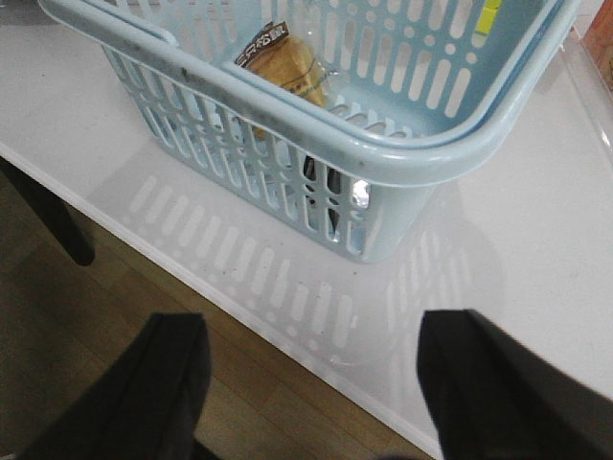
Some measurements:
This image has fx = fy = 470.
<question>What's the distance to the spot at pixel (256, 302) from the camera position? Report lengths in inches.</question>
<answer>14.9</answer>
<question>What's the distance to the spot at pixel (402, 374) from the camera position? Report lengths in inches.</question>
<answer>13.8</answer>
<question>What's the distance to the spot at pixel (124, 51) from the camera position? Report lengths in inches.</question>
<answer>10.8</answer>
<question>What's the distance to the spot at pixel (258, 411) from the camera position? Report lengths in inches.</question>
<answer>41.5</answer>
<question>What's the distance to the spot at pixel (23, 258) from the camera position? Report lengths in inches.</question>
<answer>49.9</answer>
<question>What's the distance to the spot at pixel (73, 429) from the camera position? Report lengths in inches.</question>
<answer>3.0</answer>
